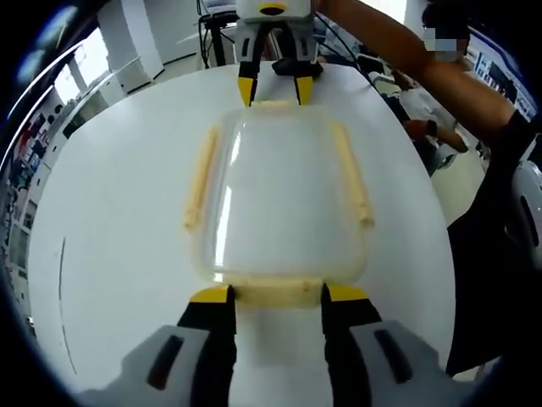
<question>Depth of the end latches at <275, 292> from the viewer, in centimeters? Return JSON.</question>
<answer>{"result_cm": 11.4}</answer>
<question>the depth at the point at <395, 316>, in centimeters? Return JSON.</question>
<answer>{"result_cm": 10.2}</answer>
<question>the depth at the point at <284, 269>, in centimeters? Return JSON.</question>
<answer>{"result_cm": 12.7}</answer>
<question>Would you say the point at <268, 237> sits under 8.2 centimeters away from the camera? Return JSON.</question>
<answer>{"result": false}</answer>
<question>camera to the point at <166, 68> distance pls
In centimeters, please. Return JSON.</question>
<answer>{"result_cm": 266.3}</answer>
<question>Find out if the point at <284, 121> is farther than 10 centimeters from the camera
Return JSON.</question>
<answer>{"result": true}</answer>
